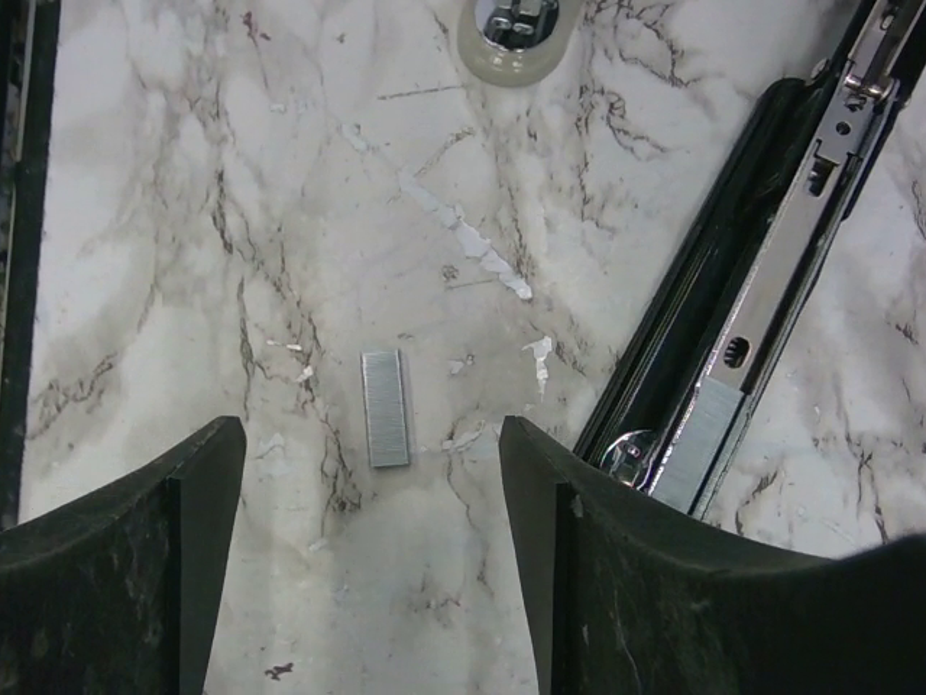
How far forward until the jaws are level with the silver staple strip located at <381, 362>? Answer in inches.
1.9

